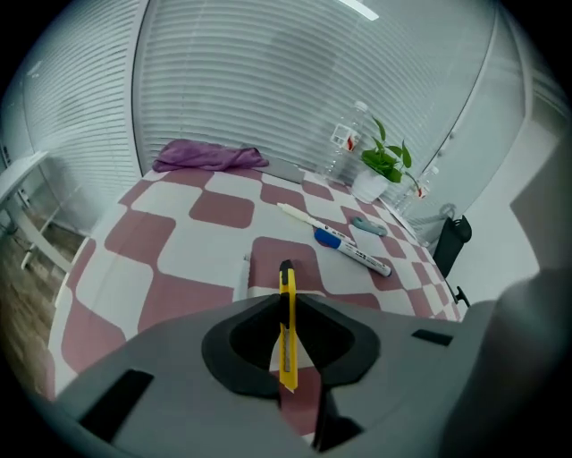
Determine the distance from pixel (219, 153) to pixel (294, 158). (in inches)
9.5in
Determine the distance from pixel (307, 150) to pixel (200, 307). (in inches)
17.9in
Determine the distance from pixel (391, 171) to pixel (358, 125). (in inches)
5.8in
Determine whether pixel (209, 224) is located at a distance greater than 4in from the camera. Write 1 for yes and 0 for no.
1
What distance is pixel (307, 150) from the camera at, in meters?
0.391m
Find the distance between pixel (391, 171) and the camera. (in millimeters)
289mm
